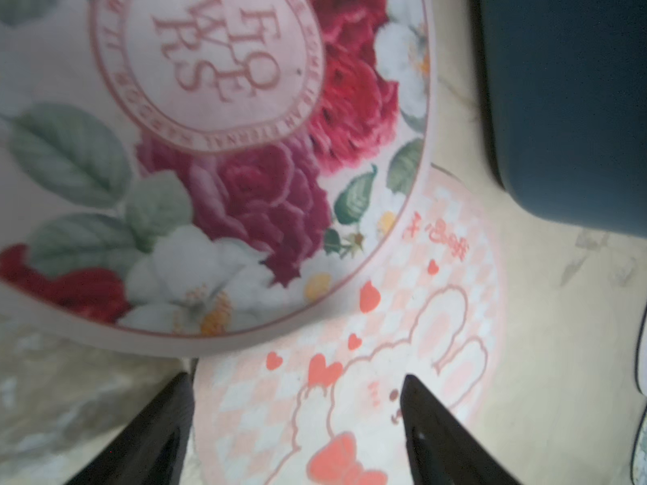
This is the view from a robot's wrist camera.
> How far ahead of the fingertips, along the approach axis, is the rose coaster @ [178, 168]? [cm] Digits only.
1.3
> Exercise: find the lateral displacement from the fingertips to the rose coaster @ [178, 168]. [cm]
left by 3.6
> Looking at the wrist camera feed, what's the up/down separation between the rose coaster @ [178, 168] and the gripper's pointing line? [cm]
up by 7.0
